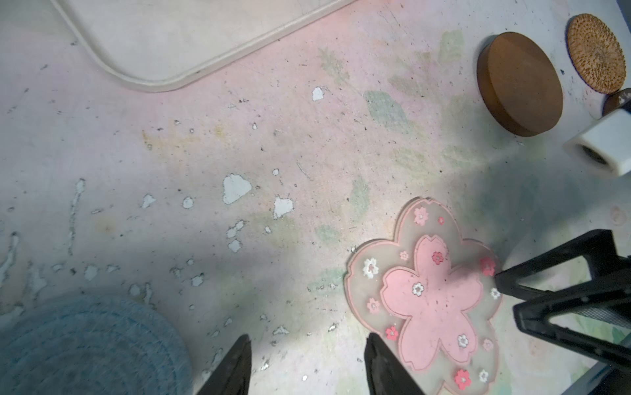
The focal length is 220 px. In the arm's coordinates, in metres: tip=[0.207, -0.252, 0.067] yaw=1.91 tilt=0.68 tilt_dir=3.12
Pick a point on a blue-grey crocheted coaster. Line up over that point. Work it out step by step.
Blue-grey crocheted coaster: pixel (88, 344)
Going straight down, the gripper lands at: (281, 307)
Gap right in the image ≈ -0.107 m
Gap up in the image ≈ -0.011 m
Image right, in the arm's axes = (cos(yaw), sin(yaw)) = (cos(1.91), sin(1.91)) = (-0.333, 0.943)
Image up, in the arm's axes = (-sin(yaw), cos(yaw)) = (-0.943, -0.333)
Move = gap right × image right + gap up × image up = -0.107 × (-0.333, 0.943) + (-0.011) × (-0.943, -0.333) = (0.046, -0.097) m
Goal = tip + move = (0.207, -0.252) + (0.046, -0.097) = (0.253, -0.349) m
Length of the move = √(0.046² + (-0.097)²) = 0.107 m
Lined up to begin with (within 0.02 m)? 0.107 ≥ 0.02, so no
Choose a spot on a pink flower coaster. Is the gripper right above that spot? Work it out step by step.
Pink flower coaster: pixel (424, 297)
Going straight down, the gripper lands at: (281, 307)
Gap right in the image ≈ 0.117 m
Gap up in the image ≈ 0.001 m
Image right, in the arm's axes = (cos(yaw), sin(yaw)) = (cos(1.91), sin(1.91)) = (-0.333, 0.943)
Image up, in the arm's axes = (-sin(yaw), cos(yaw)) = (-0.943, -0.333)
Move = gap right × image right + gap up × image up = 0.117 × (-0.333, 0.943) + 0.001 × (-0.943, -0.333) = (-0.040, 0.110) m
Goal = tip + move = (0.207, -0.252) + (-0.040, 0.110) = (0.167, -0.142) m
Length of the move = √((-0.040)² + 0.110²) = 0.117 m
Lined up (within 0.02 m)? 0.117 ≥ 0.02, so no
